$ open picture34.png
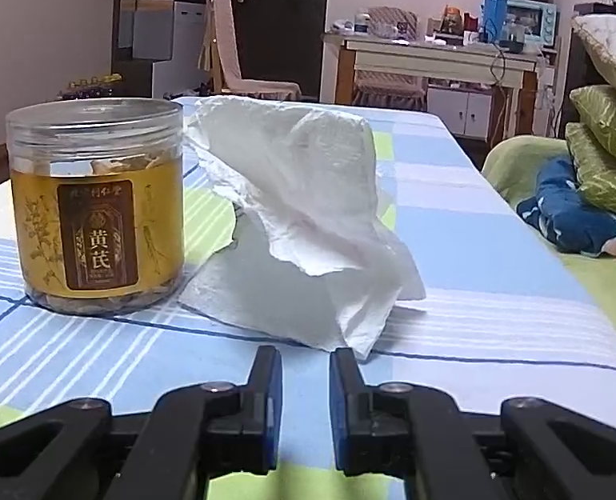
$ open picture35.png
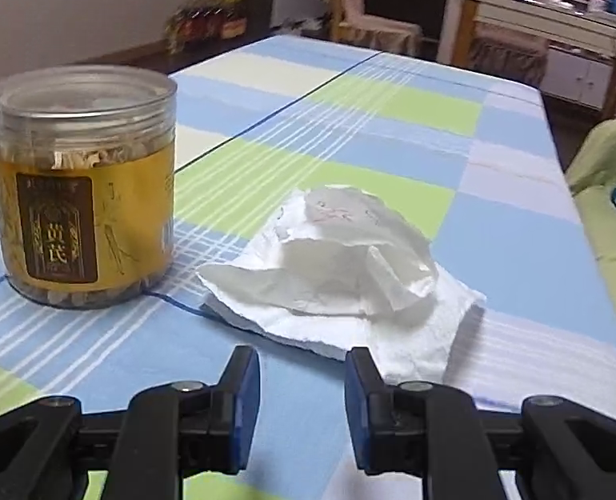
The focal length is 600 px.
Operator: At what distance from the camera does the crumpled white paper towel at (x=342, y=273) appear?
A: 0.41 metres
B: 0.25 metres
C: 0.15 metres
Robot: B: 0.25 metres
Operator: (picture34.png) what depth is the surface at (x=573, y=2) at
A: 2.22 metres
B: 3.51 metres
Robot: B: 3.51 metres
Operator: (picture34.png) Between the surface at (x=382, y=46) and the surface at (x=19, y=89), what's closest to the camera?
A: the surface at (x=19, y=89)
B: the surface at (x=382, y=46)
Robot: B: the surface at (x=382, y=46)
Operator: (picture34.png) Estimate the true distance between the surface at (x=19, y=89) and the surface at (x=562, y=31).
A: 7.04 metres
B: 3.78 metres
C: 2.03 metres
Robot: B: 3.78 metres
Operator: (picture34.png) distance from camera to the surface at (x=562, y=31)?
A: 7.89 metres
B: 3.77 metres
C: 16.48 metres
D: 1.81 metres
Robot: B: 3.77 metres
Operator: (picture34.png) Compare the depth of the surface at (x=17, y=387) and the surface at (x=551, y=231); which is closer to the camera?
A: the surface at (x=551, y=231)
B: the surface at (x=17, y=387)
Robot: B: the surface at (x=17, y=387)
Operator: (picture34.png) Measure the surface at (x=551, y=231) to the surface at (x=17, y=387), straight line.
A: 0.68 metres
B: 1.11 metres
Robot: B: 1.11 metres
